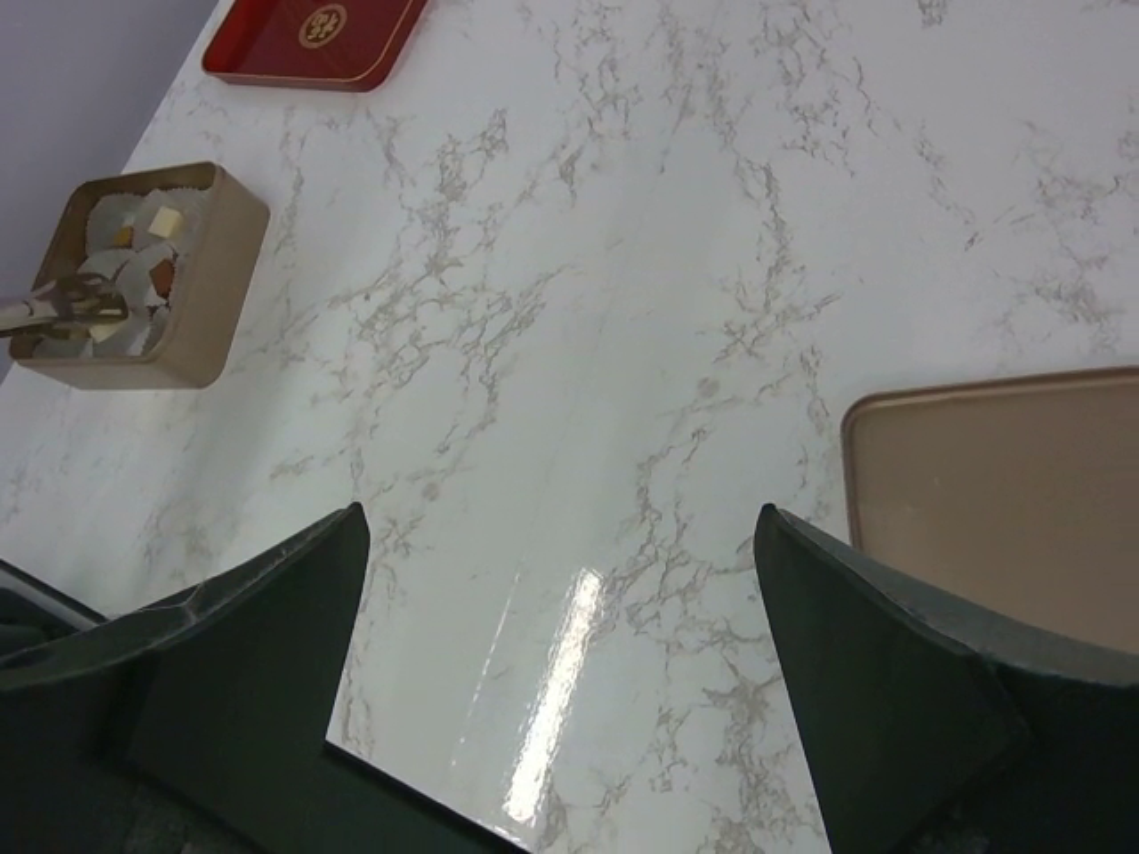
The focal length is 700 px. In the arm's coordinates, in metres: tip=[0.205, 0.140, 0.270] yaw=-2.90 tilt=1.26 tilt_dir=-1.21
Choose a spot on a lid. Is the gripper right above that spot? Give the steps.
Lid: pixel (997, 500)
Going straight down, the gripper lands at: (723, 633)
Gap right in the picture: about 0.144 m
Gap up in the picture: about 0.059 m
Picture right, in the arm's axes = (cos(yaw), sin(yaw)) = (cos(-2.90), sin(-2.90)) = (-0.971, -0.239)
Picture up, in the arm's axes = (-sin(yaw), cos(yaw)) = (0.239, -0.971)
Move = gap right * picture right + gap up * picture up = 0.144 * (-0.971, -0.239) + 0.059 * (0.239, -0.971) = (-0.126, -0.092) m
Target = tip + move = (0.205, 0.140) + (-0.126, -0.092) = (0.079, 0.048) m
Length of the move = sqrt((-0.126)^2 + (-0.092)^2) = 0.156 m
Lined up (within 0.02 m)? 0.156 >= 0.02, so no
